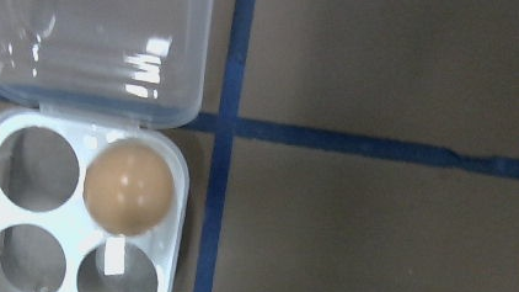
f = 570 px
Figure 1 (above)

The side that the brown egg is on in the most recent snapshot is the left.
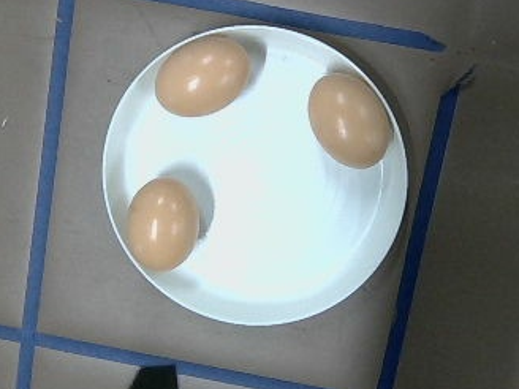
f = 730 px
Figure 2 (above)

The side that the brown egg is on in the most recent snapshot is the left.
